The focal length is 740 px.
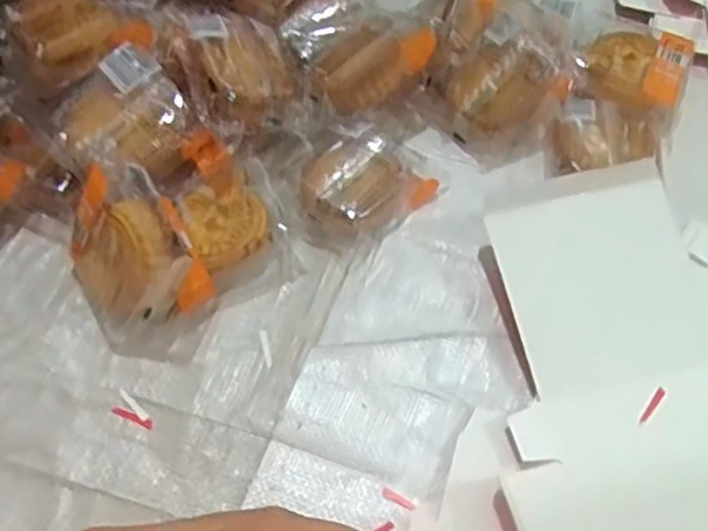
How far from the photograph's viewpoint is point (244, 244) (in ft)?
1.612

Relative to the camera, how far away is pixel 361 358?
48.0 cm

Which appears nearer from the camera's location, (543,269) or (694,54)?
(543,269)

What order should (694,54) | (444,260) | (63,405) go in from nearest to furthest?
(63,405) < (444,260) < (694,54)

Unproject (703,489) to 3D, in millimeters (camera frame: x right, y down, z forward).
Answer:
(204, 130, 428)

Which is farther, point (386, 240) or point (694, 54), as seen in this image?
point (694, 54)

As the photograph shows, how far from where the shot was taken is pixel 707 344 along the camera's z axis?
1.537 feet

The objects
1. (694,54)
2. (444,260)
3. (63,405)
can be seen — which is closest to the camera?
(63,405)

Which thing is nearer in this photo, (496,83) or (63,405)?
(63,405)

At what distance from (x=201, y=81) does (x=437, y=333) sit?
0.767 ft

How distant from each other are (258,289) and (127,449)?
132 millimetres

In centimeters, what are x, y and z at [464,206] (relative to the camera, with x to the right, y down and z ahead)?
(8.0, -4.3, 53.8)

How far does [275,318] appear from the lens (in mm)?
501

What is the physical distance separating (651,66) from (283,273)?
0.320 meters

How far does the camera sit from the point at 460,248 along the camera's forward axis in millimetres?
521

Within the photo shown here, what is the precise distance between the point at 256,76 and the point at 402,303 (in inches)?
7.28

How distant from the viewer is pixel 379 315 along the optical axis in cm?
49.7

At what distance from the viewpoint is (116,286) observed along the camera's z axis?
0.470 metres

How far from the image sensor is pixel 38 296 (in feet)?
1.685

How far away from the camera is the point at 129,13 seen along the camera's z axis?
1.740ft

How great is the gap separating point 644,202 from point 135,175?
13.34 inches

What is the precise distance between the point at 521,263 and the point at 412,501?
0.166 m

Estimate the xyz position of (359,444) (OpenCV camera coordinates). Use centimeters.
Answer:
(0.4, 10.9, 45.4)
